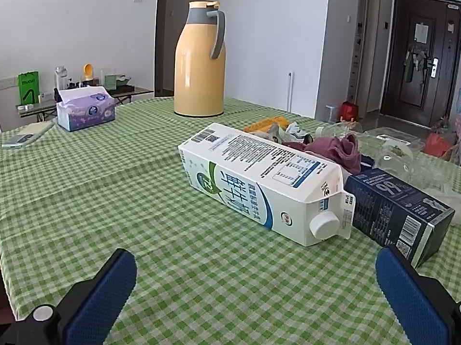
1. Which way does the purple cloth at pixel <336, 146> need to move, left or right, to be horizontally centred in the photo?
a. left b. right
a.
2. The yellow thermos jug is the goal: which vertical direction on screen gets the dark blue carton at pixel <399, 213> there?
a. up b. down
a.
3. relative to the tissue box at pixel <84, 107>, is the yellow thermos jug left or right in the picture?
a. right b. left
a.
4. Moving the purple cloth at pixel <336, 146> so it sits at the yellow thermos jug: farther from the camera, or closer to the camera?
a. farther b. closer
a.
5. With respect to the purple cloth at pixel <336, 146>, what is the relative position of the dark blue carton at pixel <399, 213> along the camera's left/right, up/down and forward/back axes?
a. 4 centimeters to the left, 8 centimeters up, 14 centimeters back b. 4 centimeters to the left, 8 centimeters down, 14 centimeters back c. 4 centimeters to the right, 8 centimeters up, 14 centimeters back d. 4 centimeters to the right, 8 centimeters down, 14 centimeters back
d.
6. Compared with the white milk carton at pixel <266, 182>, is the tissue box at pixel <84, 107> further right or left in the photo?
a. left b. right
a.
7. Is the white milk carton at pixel <266, 182> thinner than 6 centimeters across?
a. Yes b. No
b.
8. From where the camera sits, is the white milk carton at pixel <266, 182> farther or closer than the tissue box at pixel <84, 107>?
a. closer b. farther
a.
